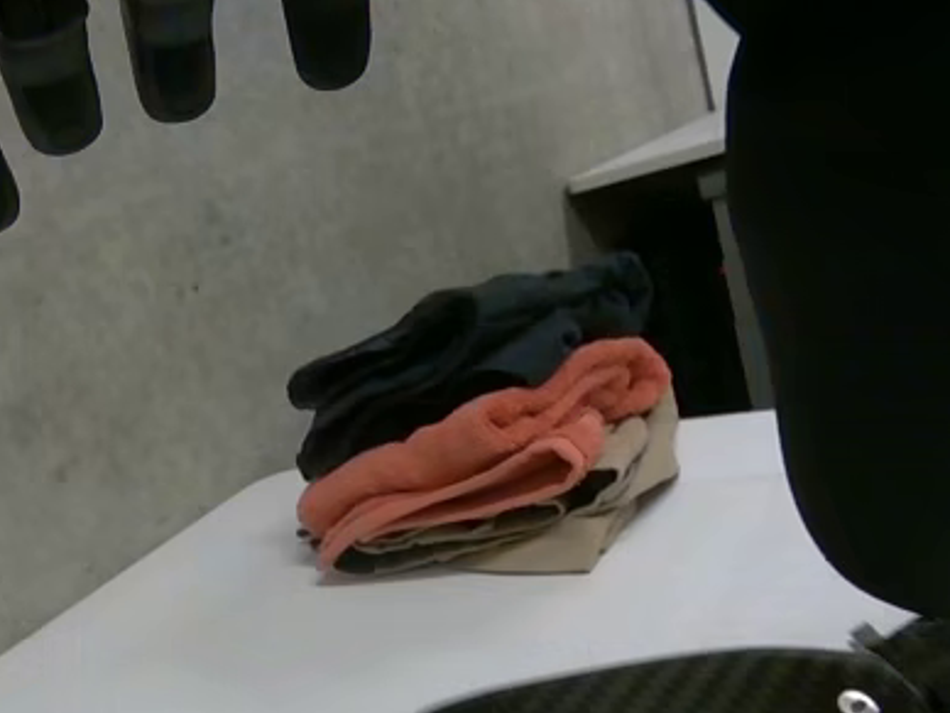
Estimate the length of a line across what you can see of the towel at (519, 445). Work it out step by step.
True size ≈ 26.2 cm
Endpoints: (321, 543), (668, 373)
Size in pixels = √((668 - 321)² + (543 - 373)²) = 386 px
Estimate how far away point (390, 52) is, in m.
1.318
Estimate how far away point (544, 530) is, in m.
0.595
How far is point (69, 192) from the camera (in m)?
0.860
